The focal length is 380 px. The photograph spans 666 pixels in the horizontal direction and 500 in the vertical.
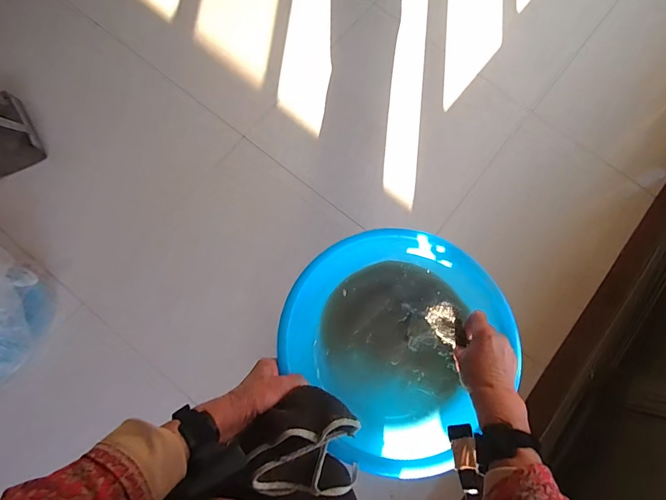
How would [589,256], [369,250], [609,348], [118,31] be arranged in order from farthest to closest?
[118,31], [589,256], [609,348], [369,250]

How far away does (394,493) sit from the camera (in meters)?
1.22

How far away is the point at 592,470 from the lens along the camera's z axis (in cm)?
102.4

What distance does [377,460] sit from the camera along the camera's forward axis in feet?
1.71

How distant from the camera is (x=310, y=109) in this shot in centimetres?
158.4

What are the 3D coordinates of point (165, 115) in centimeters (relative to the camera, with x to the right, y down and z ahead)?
(-66.3, -53.9, 160.5)

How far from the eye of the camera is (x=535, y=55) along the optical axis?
153.9 cm

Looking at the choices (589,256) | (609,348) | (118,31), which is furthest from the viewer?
(118,31)

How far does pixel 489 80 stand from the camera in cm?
153.7

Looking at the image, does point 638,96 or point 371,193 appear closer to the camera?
point 371,193

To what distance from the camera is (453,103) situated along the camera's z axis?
1535 millimetres

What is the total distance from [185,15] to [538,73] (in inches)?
61.02

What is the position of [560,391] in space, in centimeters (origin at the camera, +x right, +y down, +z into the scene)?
(77.3, 48.1, 122.6)

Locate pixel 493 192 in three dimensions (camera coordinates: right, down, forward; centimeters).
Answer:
(69.3, -24.8, 157.8)

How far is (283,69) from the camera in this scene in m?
1.64

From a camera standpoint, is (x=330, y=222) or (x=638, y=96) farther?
(x=638, y=96)

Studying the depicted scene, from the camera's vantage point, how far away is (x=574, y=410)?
47.03 inches

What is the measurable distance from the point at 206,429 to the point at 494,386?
35.0cm

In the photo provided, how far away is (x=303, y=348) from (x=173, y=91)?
4.528 ft

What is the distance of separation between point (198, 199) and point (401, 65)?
3.362 feet

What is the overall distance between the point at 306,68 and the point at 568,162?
3.977 feet

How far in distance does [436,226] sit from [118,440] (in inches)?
48.15

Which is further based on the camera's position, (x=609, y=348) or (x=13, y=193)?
(x=13, y=193)
